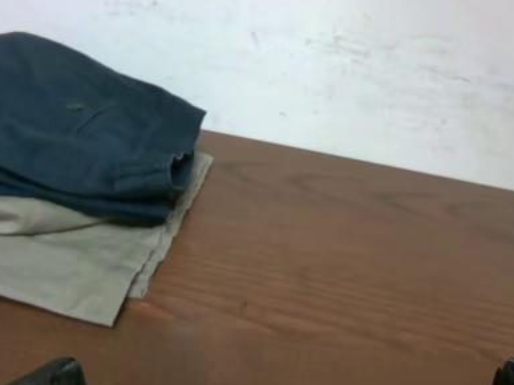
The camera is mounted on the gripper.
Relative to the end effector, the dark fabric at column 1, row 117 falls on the left.
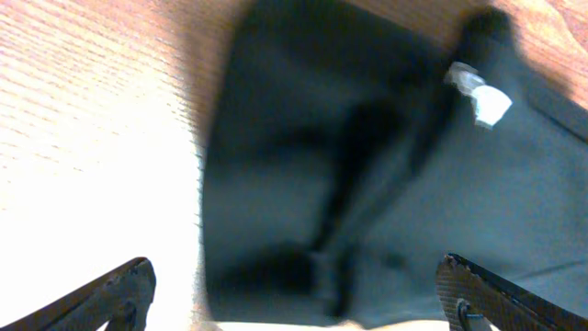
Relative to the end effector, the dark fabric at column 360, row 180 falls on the right.
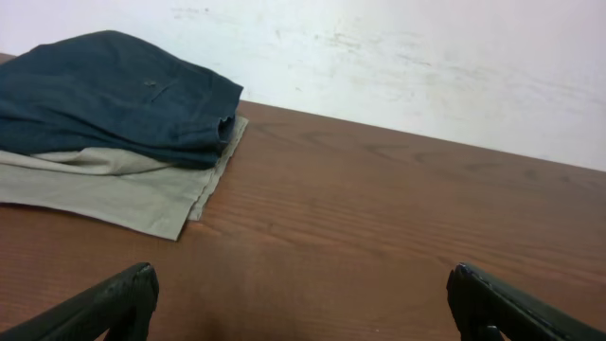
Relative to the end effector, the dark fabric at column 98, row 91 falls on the left.
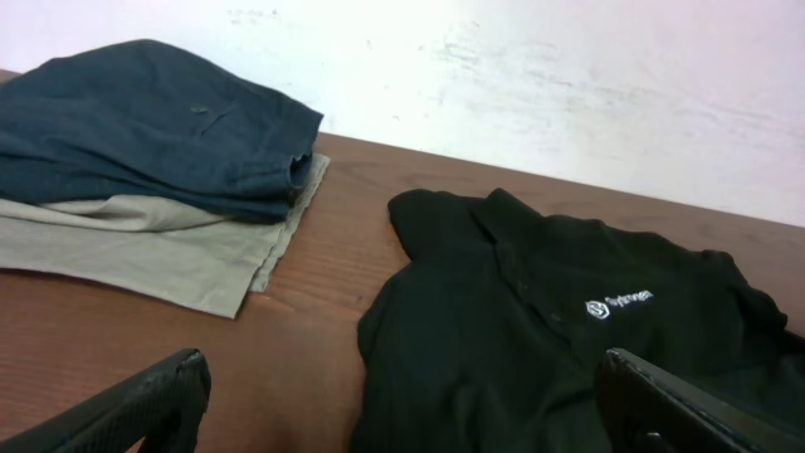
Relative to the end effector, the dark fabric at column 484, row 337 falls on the right.
